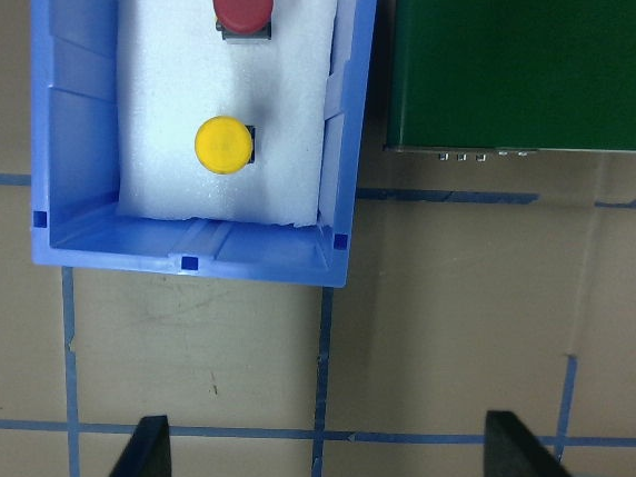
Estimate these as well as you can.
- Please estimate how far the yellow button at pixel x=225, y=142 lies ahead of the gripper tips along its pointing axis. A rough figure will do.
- Roughly 0.19 metres.
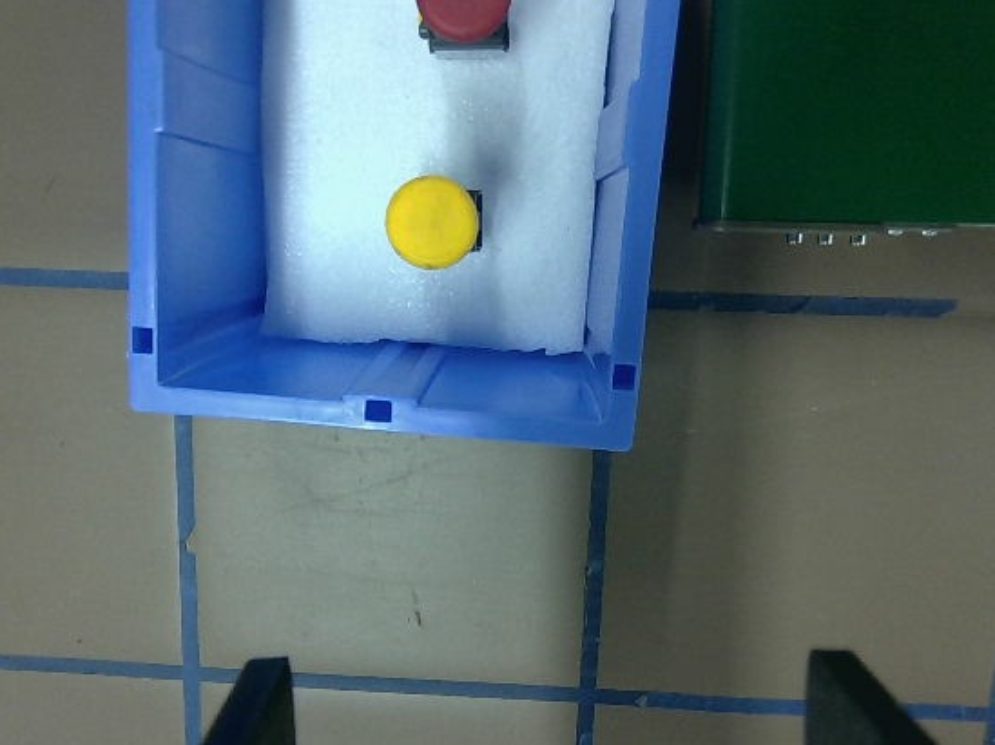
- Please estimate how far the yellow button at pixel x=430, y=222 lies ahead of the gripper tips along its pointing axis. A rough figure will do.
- Roughly 0.20 metres.
